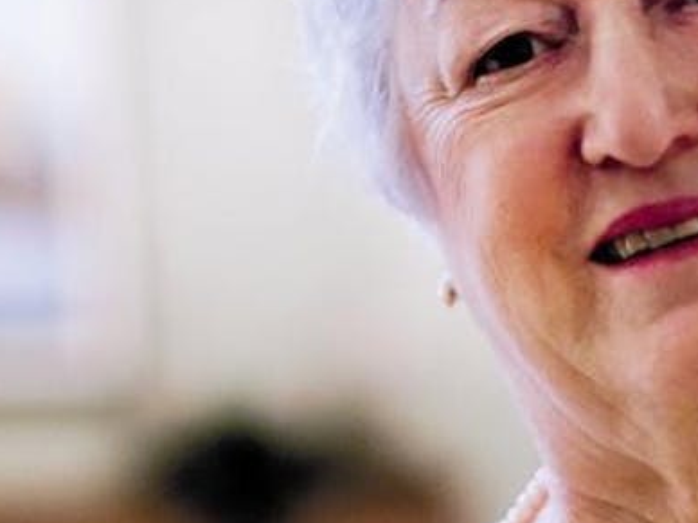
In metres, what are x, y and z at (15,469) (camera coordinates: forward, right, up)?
(3.90, -0.59, -0.37)

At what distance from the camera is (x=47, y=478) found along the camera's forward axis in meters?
3.90

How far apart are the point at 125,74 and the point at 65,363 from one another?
1.71ft

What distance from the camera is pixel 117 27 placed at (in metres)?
3.91

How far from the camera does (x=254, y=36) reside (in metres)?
3.99

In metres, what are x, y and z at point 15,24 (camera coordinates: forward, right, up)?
(3.88, -0.59, 0.42)

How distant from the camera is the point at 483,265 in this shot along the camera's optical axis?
1.10 metres

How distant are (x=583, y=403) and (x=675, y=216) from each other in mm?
112

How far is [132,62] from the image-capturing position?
12.9 ft

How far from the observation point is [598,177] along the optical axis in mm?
1047

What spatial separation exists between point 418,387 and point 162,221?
1.78 ft

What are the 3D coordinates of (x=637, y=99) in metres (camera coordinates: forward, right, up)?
(1.02, 0.13, 0.07)

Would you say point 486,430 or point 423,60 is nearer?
point 423,60

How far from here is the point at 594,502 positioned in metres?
1.15

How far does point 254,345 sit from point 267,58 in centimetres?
52

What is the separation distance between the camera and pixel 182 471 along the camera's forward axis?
376 centimetres

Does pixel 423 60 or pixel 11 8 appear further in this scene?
pixel 11 8

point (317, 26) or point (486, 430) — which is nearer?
point (317, 26)

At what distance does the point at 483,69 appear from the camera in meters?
1.11

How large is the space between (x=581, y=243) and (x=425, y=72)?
15cm

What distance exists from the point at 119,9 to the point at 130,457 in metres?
0.79
